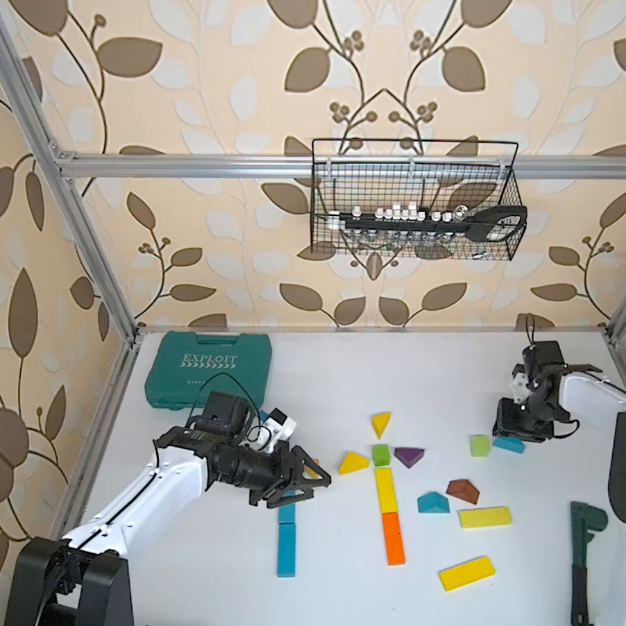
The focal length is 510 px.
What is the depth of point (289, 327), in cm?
125.4
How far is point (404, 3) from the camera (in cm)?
76.0
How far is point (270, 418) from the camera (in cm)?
80.8
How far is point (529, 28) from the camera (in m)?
0.780
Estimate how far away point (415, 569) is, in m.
0.881
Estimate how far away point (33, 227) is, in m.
0.919
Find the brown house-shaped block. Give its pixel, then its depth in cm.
(463, 488), 94.1 cm
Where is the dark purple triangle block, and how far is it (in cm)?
(410, 456), 98.6 cm
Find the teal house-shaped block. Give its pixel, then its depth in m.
(433, 503), 0.923 m
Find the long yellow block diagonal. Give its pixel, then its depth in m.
(384, 477), 0.986 m
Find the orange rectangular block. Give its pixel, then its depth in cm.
(393, 531), 90.8 cm
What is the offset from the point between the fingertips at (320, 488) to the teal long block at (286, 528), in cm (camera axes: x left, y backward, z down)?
6.6, -10.2, 9.3
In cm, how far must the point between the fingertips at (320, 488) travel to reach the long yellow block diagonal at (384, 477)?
21.2
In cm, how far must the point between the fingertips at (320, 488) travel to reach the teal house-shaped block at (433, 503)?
23.5
